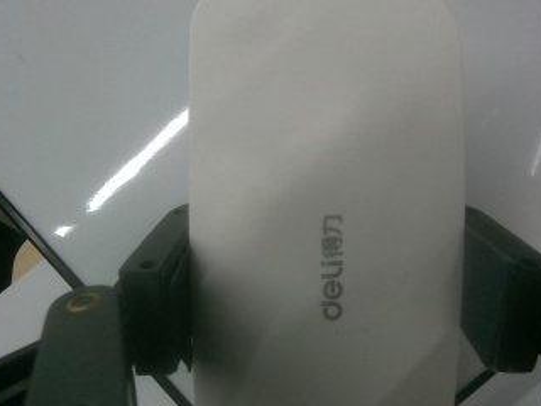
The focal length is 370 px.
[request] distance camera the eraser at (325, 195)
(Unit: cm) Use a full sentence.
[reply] The estimated depth of the eraser at (325, 195) from the camera is 7.8 centimetres.
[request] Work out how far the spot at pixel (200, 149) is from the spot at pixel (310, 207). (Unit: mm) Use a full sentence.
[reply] Taking depth into account, the spot at pixel (200, 149) and the spot at pixel (310, 207) are 27 millimetres apart.
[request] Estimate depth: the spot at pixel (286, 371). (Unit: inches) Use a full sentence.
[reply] Seen from the camera, the spot at pixel (286, 371) lies at a depth of 3.1 inches.
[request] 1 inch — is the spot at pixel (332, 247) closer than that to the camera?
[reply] No.
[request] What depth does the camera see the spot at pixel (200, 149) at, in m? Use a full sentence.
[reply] Looking through the camera, the spot at pixel (200, 149) is about 0.081 metres away.
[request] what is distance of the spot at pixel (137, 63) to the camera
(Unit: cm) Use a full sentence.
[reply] The z-distance from the camera to the spot at pixel (137, 63) is 10.1 centimetres.
